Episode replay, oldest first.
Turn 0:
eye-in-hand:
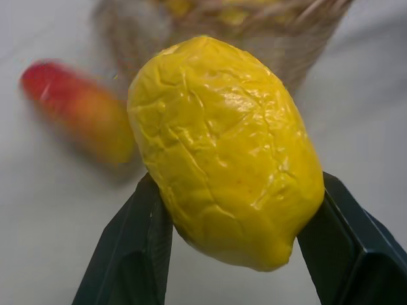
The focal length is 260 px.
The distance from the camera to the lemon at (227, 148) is 6 cm.
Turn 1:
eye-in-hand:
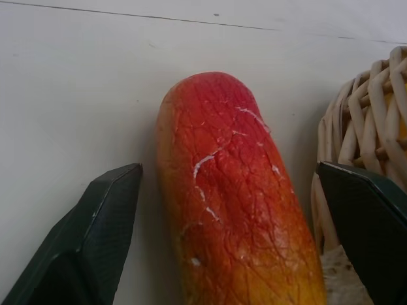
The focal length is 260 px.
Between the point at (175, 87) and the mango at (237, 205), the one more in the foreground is the mango at (237, 205).
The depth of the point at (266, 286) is 6 cm.
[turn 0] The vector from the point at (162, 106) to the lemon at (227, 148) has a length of 2 cm.
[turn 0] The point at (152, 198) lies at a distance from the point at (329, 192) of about 5 cm.
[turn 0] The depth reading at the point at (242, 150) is 6 cm.
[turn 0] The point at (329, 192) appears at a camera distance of 7 cm.
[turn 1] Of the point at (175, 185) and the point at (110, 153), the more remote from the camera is the point at (110, 153).
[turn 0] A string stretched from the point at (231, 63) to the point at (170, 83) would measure 2 cm.
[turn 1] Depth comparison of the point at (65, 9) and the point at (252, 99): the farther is the point at (65, 9).
